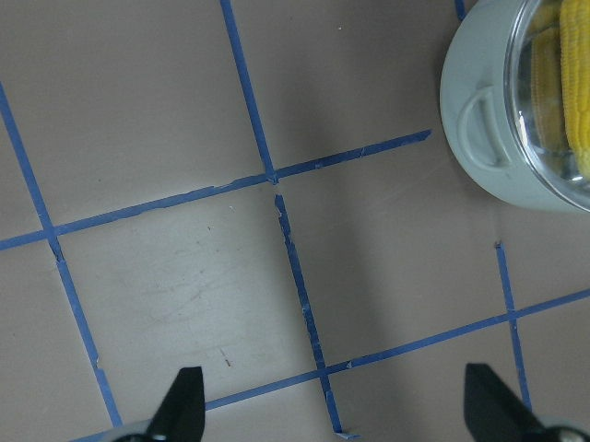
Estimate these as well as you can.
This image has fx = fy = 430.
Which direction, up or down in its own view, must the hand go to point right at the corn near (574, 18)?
up

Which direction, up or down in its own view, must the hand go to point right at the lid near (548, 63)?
up

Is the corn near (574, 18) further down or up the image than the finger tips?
up

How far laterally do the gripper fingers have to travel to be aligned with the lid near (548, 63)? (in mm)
right: 242

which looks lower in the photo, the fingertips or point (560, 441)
point (560, 441)

